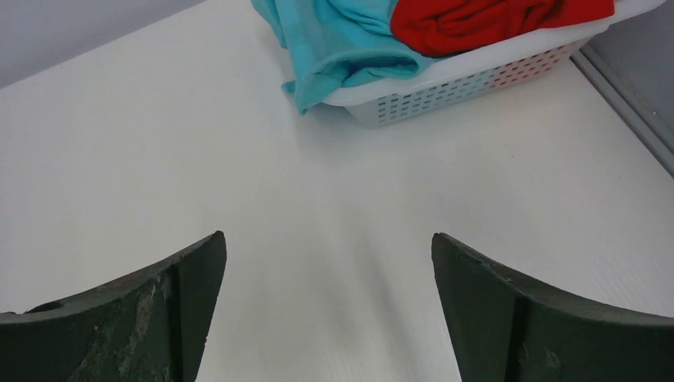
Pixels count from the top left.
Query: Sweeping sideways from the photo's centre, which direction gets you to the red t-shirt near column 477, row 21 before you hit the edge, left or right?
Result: right
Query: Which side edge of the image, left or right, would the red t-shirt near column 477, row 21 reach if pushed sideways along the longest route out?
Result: left
